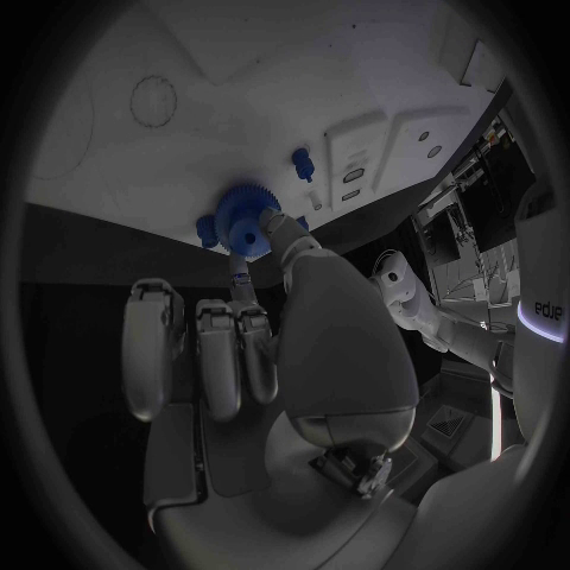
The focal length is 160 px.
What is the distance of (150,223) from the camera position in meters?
0.108

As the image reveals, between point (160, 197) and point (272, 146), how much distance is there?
8.7cm

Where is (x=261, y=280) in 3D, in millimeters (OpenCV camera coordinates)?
(-59, -8, 498)

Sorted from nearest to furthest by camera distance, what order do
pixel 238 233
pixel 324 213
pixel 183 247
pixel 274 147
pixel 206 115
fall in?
pixel 206 115, pixel 274 147, pixel 238 233, pixel 183 247, pixel 324 213

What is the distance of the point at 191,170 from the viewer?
0.087m

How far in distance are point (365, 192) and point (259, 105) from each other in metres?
0.180

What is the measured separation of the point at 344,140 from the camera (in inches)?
3.90

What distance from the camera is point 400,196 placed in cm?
24.6

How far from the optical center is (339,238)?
1.241 ft

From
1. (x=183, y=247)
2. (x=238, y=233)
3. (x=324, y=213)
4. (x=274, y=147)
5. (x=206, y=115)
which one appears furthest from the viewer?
(x=324, y=213)

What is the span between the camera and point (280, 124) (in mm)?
82

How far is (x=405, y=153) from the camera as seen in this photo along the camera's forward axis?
12.1cm

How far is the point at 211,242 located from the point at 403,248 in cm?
143.4

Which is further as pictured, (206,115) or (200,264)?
(200,264)

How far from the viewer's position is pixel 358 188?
0.169 m

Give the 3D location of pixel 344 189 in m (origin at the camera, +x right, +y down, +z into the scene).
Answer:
(0.074, -0.088, 0.164)

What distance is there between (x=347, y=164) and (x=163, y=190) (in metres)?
0.154

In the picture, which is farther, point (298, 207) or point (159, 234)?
point (298, 207)

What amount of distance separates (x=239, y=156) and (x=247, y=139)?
0.013 metres

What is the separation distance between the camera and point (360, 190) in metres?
0.177

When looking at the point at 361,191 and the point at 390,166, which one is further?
the point at 361,191

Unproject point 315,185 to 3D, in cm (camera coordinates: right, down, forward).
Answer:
(3.7, -8.4, 15.7)

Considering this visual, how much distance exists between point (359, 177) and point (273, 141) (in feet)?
0.355
